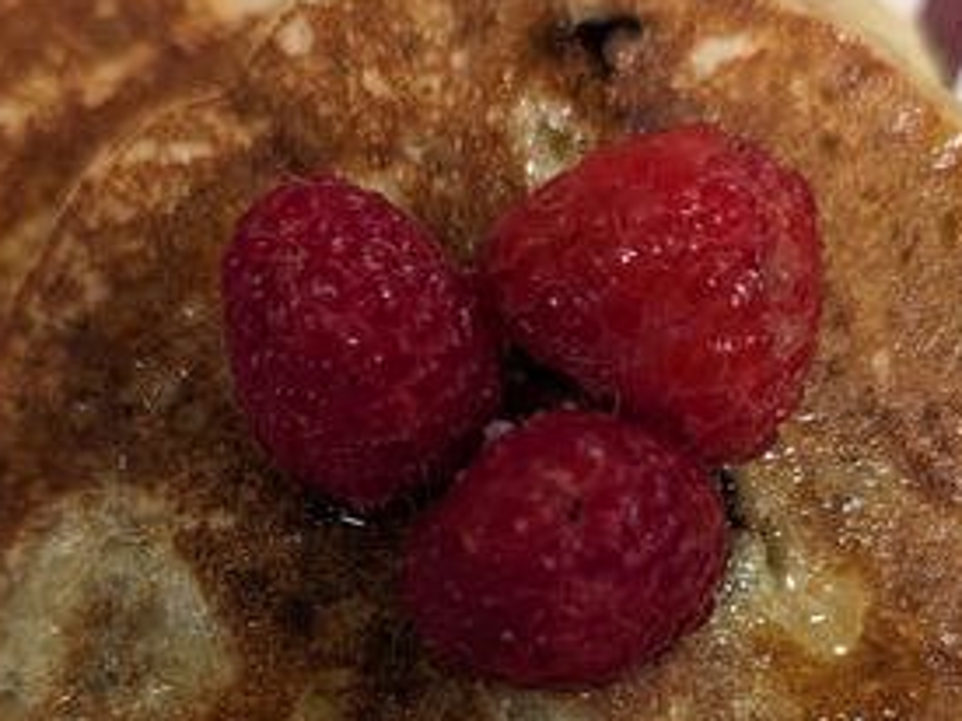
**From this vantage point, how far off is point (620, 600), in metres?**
0.209 metres

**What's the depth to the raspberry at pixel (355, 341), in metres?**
0.211 metres

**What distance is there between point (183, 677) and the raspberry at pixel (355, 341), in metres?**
0.035 metres

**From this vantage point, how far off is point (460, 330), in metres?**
0.215 metres

